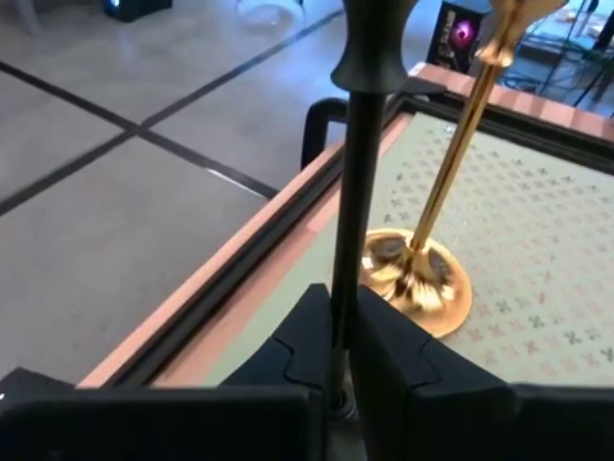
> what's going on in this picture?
a dark gripper is around a thin black stem, with a shiny gold stand behind it on a pale green patterned surface with a pink and black border, above a grey floor with dark lines.
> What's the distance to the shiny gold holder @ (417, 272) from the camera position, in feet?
0.7 ft
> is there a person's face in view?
no, there isn't one
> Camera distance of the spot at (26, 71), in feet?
8.9 ft
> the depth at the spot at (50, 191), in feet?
6.2 ft
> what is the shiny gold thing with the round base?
it looks like a gold candlestick holder.
